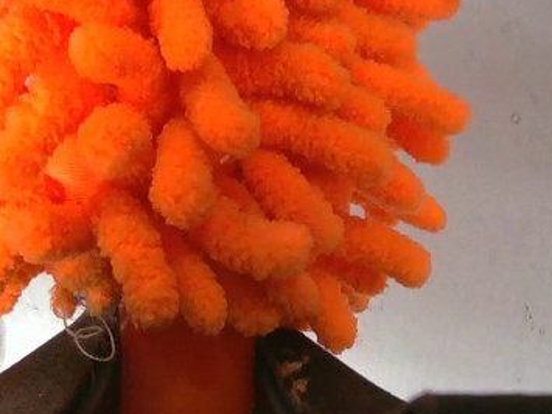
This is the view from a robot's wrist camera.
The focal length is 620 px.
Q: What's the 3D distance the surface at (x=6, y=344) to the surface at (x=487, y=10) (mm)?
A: I get 296 mm.
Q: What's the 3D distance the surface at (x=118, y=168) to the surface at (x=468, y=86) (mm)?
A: I get 252 mm.
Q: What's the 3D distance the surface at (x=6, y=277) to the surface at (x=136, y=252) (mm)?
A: I get 20 mm.
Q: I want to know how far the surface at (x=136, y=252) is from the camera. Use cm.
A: Estimated at 8.7 cm.
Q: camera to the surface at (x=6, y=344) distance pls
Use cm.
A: Looks like 31.9 cm.
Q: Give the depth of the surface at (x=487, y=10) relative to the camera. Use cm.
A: It's 30.3 cm away.
